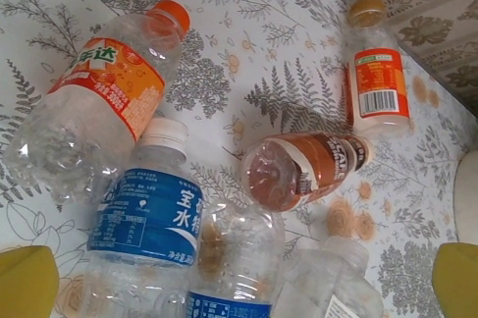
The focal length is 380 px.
(1) If the photo were rotated 180 degrees, which side would the blue-label bottle seen at [142, 219] end up on, left or right?
Solution: right
(2) If the orange-label bottle seen at [108, 106] gets towed away from the middle of the image, which side goes first, left or right?
Solution: left
(3) Would tapping the orange-label bottle seen at [108, 106] from the left move it closer to the middle of the image?
Solution: yes
(4) Rejecting the object shown higher in the frame, which of the blue-label bottle seen at [142, 219] or the orange-label bottle seen at [108, 106] would be chosen?
Solution: the blue-label bottle
